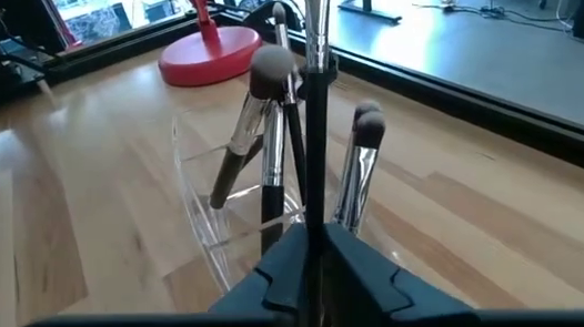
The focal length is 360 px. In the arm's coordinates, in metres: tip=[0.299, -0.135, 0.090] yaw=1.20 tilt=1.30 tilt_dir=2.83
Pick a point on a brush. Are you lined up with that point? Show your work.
Brush: at (313, 98)
Going straight down, the gripper lands at: (320, 235)
Error right in the image: about 0.004 m
Error up in the image: about 0.010 m
Image right, in the arm's axes = (cos(yaw), sin(yaw)) = (cos(1.20), sin(1.20)) = (0.362, 0.932)
Image up, in the arm's axes = (-sin(yaw), cos(yaw)) = (-0.932, 0.362)
Move = error right * image right + error up * image up = 0.004 * (0.362, 0.932) + 0.010 * (-0.932, 0.362) = (-0.008, 0.007) m
Target = tip + move = (0.299, -0.135) + (-0.008, 0.007) = (0.291, -0.128) m
Length of the move = sqrt((-0.008)^2 + 0.007^2) = 0.011 m
Lined up (within 0.02 m)? 0.011 < 0.02, so yes
